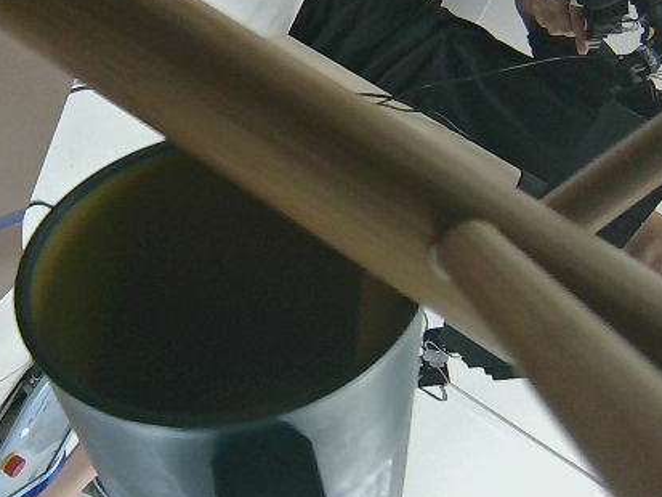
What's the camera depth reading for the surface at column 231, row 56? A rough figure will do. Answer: about 13 centimeters
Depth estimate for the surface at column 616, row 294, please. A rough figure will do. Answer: about 11 centimeters
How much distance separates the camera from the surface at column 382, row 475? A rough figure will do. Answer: about 15 centimeters
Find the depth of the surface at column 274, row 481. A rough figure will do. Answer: about 12 centimeters
